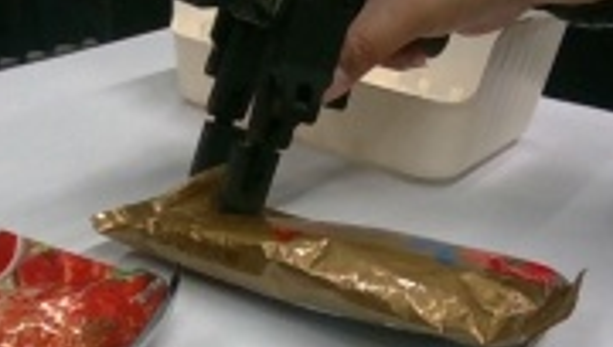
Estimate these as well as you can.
From where the camera sits, does the packet at pixel (352,273) lie nearer than the spot at pixel (223,42)? Answer: yes
The packet at pixel (352,273) to the spot at pixel (447,284), how far? Reply in plain English. Answer: About 3.6 cm.
What is the direct line distance between the spot at pixel (141,96) and the spot at pixel (263,158)? Reply in plain English. Answer: Best guess: 22.7 cm.
